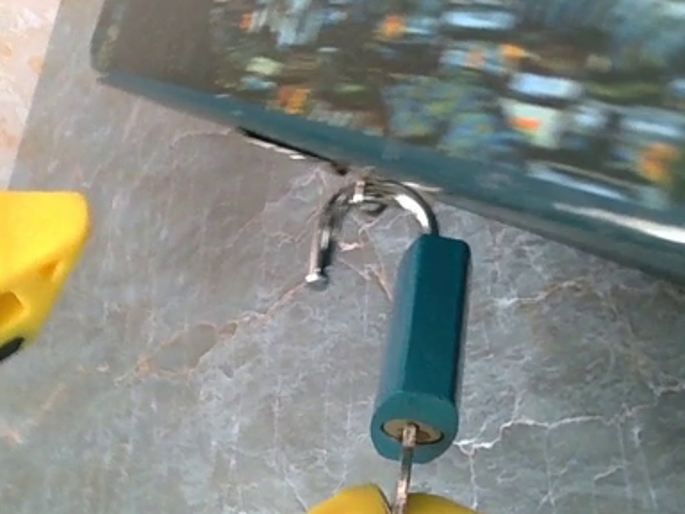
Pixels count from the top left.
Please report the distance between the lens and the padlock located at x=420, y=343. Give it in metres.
Close to 0.089 m.

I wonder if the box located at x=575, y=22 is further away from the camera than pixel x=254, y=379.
no

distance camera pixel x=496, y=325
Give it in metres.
Around 0.150 m.

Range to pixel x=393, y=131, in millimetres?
Somewhere near 71 mm.

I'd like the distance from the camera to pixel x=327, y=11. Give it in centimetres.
8.7 cm, roughly.

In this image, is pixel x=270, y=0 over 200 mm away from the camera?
no

